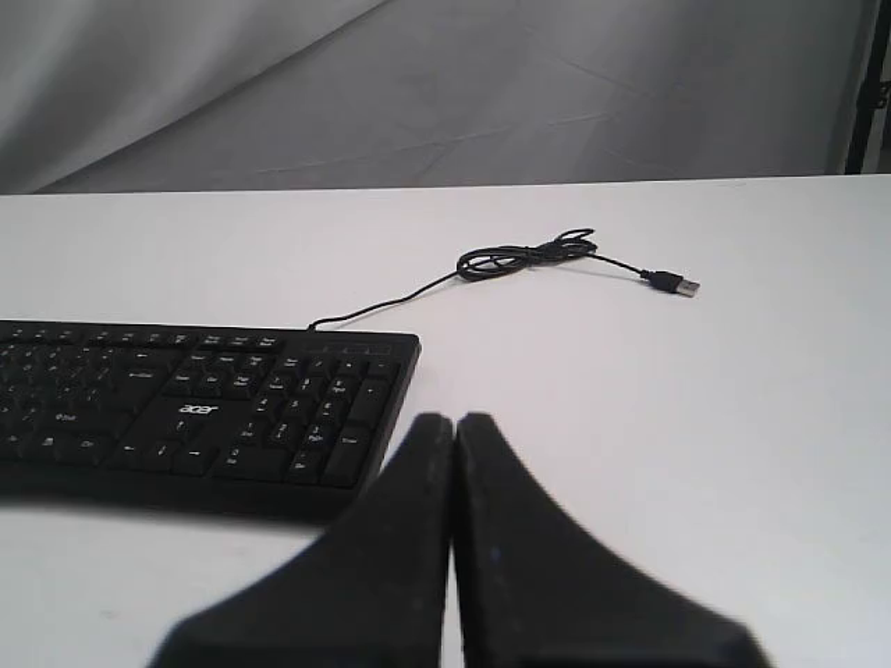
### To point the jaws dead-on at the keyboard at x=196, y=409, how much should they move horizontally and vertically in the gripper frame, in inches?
Shift 5.6in to the left and 4.8in down.

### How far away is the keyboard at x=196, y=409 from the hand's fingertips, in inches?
12.4in, roughly.

